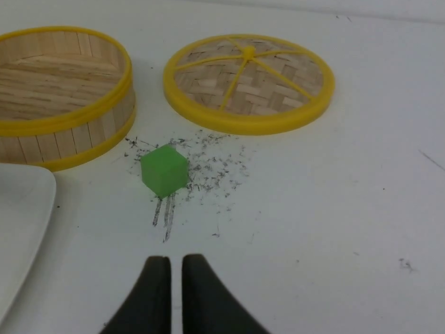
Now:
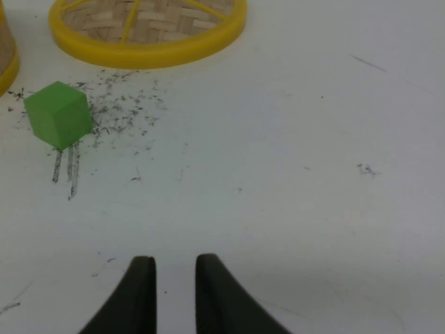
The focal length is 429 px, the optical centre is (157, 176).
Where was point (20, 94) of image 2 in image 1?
[134, 142]
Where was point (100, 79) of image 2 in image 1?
[198, 138]
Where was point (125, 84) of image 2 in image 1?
[217, 146]
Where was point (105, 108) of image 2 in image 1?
[198, 167]
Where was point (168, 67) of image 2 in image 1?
[255, 136]
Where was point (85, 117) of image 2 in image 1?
[183, 176]
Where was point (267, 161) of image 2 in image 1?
[324, 240]
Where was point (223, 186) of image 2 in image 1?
[284, 255]
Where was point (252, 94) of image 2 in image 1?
[323, 174]
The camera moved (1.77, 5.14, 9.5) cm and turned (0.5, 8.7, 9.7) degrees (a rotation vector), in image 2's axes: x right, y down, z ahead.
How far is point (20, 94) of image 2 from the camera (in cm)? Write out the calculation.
In image 1: (134, 142)
Lens distortion: small
Corrected for the turn = (134, 142) rotated by (-0.5, -8.7, -9.7) degrees = (63, 155)
Disparity in y = 155 − 94 = 61 px
Pixels from centre = 155 − 176 = -21 px
Depth = (focal length × move down − pixels from centre × move ahead) / disparity = (429 × 5.14 − (-21) × 9.5) / 61 = (2205.06 − (-199.5)) / 61 = 2404.56 / 61 = 39.4 cm
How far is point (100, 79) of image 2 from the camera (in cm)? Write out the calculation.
In image 1: (198, 138)
Lens distortion: small
Corrected for the turn = (198, 138) rotated by (-0.5, -8.7, -9.7) degrees = (126, 141)
Disparity in y = 141 − 79 = 62 px
Pixels from centre = 141 − 176 = -35 px
Depth = (focal length × move down − pixels from centre × move ahead) / disparity = (429 × 5.14 − (-35) × 9.5) / 62 = (2205.06 − (-332.5)) / 62 = 2537.56 / 62 = 40.9 cm
